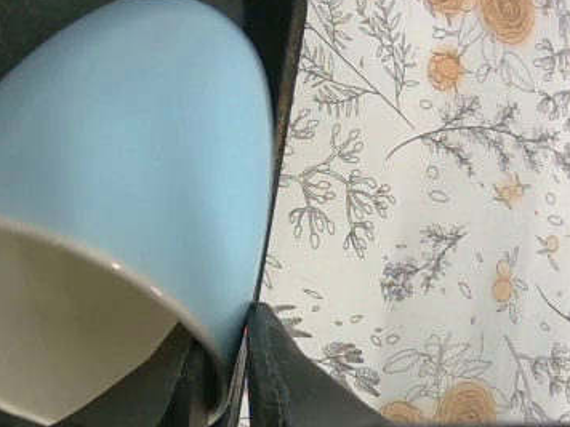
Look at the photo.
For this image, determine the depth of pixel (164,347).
Estimated at 11.0 cm.
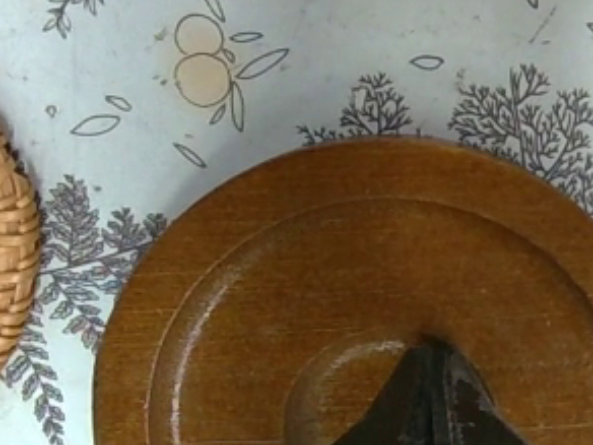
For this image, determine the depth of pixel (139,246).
Estimated at 15.8 cm.
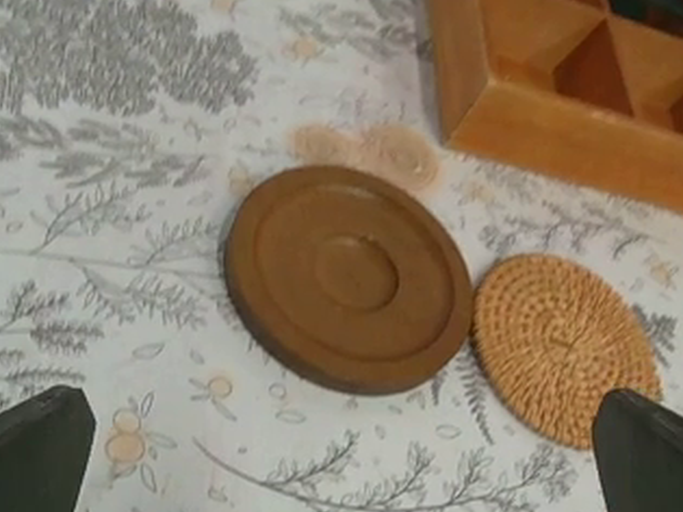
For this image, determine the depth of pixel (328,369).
Estimated at 32.1 cm.
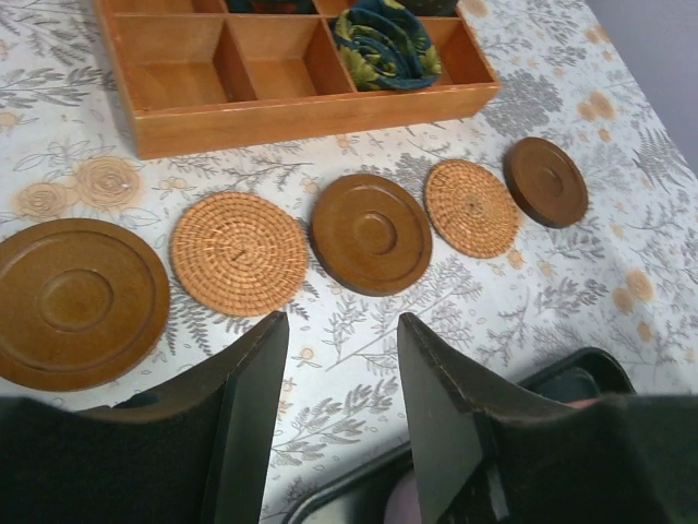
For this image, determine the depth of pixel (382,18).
Estimated at 37.3 cm.
